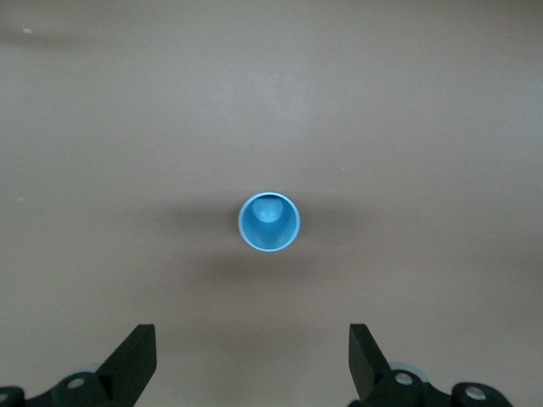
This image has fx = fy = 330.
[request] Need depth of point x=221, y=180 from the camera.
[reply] around 512 millimetres
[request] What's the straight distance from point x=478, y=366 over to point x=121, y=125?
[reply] around 742 millimetres
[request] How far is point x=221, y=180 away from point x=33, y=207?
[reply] around 294 millimetres
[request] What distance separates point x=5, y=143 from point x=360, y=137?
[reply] around 533 millimetres
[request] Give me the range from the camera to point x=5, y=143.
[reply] around 484 millimetres
